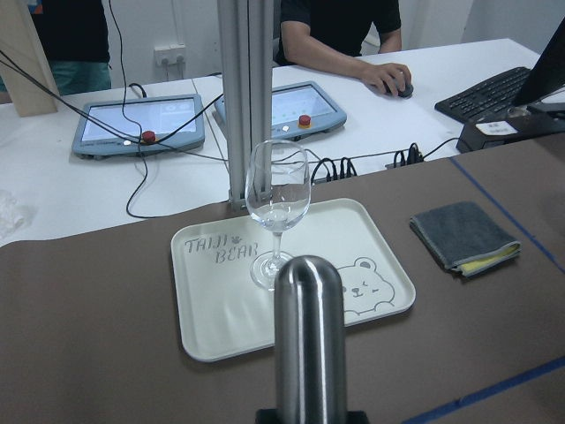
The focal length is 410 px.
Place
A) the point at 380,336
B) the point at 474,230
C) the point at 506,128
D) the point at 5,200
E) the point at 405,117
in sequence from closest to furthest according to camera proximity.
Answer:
the point at 380,336
the point at 474,230
the point at 5,200
the point at 506,128
the point at 405,117

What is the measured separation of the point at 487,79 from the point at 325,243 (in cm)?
98.6

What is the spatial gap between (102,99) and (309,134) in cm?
56.4

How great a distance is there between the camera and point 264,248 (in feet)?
2.18

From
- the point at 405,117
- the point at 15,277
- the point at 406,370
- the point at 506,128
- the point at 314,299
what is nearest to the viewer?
the point at 314,299

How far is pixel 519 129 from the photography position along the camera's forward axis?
0.95m

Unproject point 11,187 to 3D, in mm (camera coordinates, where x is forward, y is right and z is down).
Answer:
(818, -541, -53)

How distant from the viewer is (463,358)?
54.2 centimetres

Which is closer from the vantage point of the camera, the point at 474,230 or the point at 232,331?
the point at 232,331

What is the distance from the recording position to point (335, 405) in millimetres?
124

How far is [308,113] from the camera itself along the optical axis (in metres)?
1.08

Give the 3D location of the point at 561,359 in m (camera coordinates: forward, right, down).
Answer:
(0.551, 0.377, 0.195)

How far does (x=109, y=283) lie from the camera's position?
23.65 inches

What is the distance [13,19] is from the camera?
874mm

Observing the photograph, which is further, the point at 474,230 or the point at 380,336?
the point at 474,230

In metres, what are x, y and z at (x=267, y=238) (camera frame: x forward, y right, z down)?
(0.683, -0.025, 0.041)

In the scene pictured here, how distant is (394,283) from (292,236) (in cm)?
17.9

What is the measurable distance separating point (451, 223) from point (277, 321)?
64.2cm

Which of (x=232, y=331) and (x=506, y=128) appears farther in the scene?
(x=506, y=128)

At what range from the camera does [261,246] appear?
2.189 feet

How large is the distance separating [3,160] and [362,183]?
765 mm

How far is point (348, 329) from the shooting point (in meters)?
0.56

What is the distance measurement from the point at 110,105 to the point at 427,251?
854mm
